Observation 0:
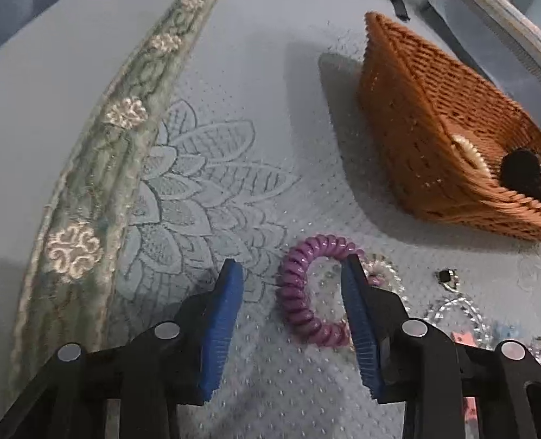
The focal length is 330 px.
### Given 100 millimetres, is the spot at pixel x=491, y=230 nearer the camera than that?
no

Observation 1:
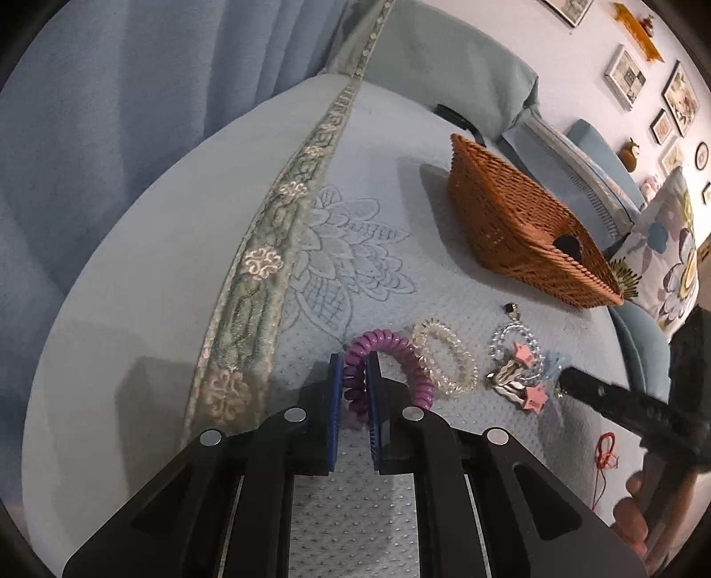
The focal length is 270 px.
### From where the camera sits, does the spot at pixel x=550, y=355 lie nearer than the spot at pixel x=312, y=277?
no

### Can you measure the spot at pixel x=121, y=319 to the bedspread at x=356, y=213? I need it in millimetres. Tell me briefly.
They're about 190 millimetres apart.

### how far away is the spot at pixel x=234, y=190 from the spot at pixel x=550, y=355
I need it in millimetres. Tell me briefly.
Straight line: 317 millimetres.

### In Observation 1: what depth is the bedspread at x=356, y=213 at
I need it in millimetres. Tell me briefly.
The bedspread at x=356, y=213 sits about 219 millimetres away.

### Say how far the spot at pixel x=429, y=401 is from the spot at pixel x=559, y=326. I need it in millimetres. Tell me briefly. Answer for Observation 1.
Somewhere around 216 millimetres.

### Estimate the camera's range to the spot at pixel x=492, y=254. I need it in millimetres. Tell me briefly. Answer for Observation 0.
224 millimetres.

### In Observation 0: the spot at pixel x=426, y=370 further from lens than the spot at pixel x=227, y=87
no

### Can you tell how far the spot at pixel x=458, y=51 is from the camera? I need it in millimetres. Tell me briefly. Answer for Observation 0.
Estimated at 706 millimetres.

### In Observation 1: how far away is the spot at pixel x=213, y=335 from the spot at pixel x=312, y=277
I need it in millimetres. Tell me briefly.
Best guess: 70 millimetres.

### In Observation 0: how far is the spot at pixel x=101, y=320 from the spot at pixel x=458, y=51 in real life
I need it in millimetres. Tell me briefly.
Looks like 953 millimetres.

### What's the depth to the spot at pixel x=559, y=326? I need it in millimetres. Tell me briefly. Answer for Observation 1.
236 millimetres, roughly.

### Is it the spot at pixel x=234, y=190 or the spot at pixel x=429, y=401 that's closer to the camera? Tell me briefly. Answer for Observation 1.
I'd say the spot at pixel x=429, y=401.

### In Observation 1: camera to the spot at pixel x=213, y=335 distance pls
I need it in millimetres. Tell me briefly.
127 millimetres, roughly.

